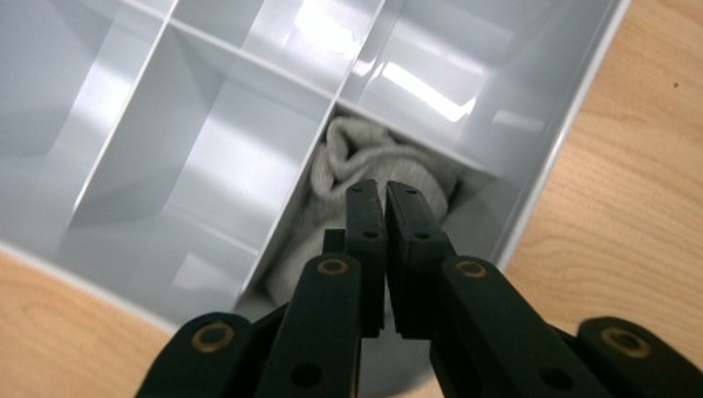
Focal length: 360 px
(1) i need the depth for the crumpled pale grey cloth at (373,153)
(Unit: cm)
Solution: 12.0
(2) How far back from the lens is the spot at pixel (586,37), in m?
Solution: 0.103
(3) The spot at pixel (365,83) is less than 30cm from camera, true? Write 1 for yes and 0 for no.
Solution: 1
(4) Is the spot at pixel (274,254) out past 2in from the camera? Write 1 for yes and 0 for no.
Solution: 1
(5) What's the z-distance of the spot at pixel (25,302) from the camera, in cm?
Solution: 17.5
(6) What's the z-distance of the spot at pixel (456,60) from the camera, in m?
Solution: 0.171
